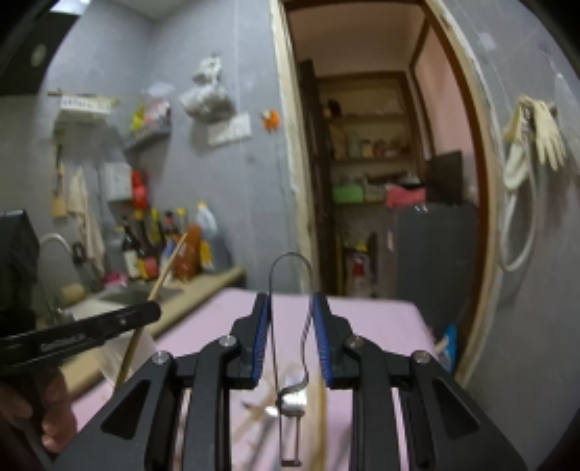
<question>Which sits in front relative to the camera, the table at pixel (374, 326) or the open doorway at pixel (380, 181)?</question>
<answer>The table</answer>
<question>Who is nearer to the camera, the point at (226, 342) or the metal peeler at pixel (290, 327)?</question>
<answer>The point at (226, 342)</answer>
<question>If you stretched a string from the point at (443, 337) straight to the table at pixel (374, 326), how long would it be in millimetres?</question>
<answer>1021 millimetres</answer>
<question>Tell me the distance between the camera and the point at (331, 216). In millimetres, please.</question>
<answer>1512 millimetres</answer>
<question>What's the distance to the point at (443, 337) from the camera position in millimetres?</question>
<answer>954 millimetres</answer>
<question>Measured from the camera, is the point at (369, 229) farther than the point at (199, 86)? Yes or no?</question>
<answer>Yes</answer>
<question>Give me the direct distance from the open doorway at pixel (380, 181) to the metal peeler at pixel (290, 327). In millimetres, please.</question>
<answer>1677 millimetres</answer>
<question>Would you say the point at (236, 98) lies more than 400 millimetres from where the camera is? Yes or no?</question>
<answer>Yes</answer>
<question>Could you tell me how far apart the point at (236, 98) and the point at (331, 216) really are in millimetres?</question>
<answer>1031 millimetres</answer>
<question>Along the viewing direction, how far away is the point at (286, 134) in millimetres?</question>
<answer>665 millimetres</answer>
